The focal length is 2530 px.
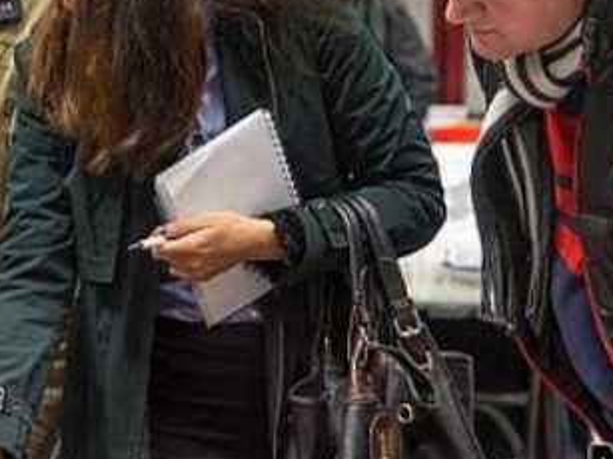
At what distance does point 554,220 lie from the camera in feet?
9.70

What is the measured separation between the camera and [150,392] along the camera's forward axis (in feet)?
10.3

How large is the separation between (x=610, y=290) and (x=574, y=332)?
0.43 feet

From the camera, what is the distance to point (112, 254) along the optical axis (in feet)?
10.2

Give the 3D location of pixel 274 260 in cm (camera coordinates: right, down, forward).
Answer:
(-4, 4, 305)

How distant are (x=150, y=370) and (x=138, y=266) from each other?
132 millimetres

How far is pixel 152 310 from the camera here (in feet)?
10.2

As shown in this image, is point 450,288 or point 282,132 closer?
point 282,132

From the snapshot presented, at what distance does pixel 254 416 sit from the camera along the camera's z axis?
123 inches

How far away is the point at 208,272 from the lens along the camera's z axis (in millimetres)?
3010

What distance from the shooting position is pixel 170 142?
3.07m

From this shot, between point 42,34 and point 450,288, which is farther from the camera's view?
point 450,288

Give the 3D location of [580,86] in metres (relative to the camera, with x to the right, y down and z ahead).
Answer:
(0.30, -0.16, 2.81)

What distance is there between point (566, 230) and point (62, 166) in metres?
0.64

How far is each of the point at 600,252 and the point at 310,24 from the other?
511 millimetres

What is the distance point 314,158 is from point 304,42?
0.48 ft

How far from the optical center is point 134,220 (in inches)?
123

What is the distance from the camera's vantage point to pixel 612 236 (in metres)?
2.81

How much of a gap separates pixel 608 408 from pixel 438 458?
21 cm

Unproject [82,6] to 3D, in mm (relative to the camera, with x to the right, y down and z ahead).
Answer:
(-271, -270, 3057)
